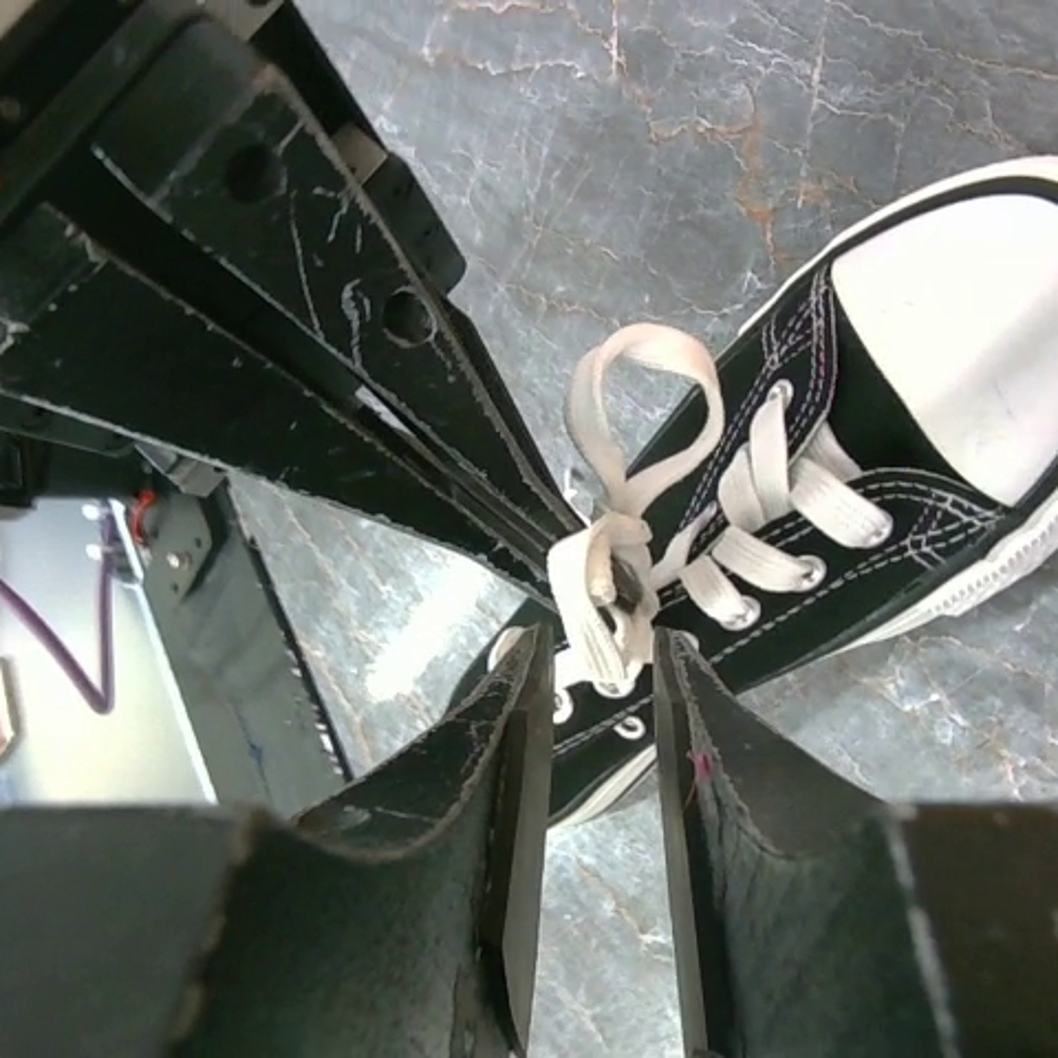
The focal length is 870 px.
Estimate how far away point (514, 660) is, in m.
0.13
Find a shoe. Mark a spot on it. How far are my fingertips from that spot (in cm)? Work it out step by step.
Where the fingertips would meet: pixel (604, 651), depth ~ 14.9 cm
Shoe: pixel (955, 384), depth ~ 17.0 cm
Ahead = object depth - fingertip depth = 17.0 - 14.9 = 2.1 cm
Right of the fingertips ~ 6.9 cm
Down from the fingertips ~ -5.0 cm
Distance = sqrt(ahead**2 + right**2 + down**2) = sqrt(2.1**2 + 6.9**2 + (-5.0)**2) = 8.8 cm
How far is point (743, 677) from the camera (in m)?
0.21
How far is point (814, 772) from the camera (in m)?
0.09
